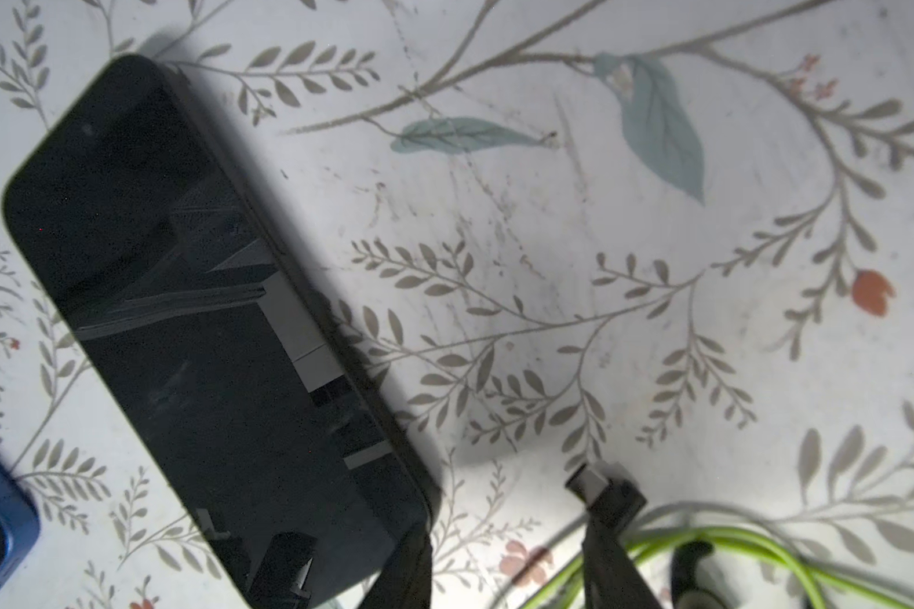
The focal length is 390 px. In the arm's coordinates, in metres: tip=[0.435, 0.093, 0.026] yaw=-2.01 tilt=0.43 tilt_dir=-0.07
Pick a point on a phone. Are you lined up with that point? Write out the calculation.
Phone: at (142, 228)
Spot straight below the gripper: (524, 514)
Error right in the image ≈ -0.108 m
Error up in the image ≈ 0.075 m
Image right, in the arm's axes = (cos(yaw), sin(yaw)) = (cos(-2.01), sin(-2.01)) = (-0.425, -0.905)
Image up, in the arm's axes = (-sin(yaw), cos(yaw)) = (0.905, -0.425)
Move = error right × image right + error up × image up = -0.108 × (-0.425, -0.905) + 0.075 × (0.905, -0.425) = (0.114, 0.066) m
New position = tip + move = (0.435, 0.093) + (0.114, 0.066) = (0.549, 0.159) m
Length of the move = √(0.114² + 0.066²) = 0.132 m
Lined up (within 0.02 m)? 0.132 ≥ 0.02, so no
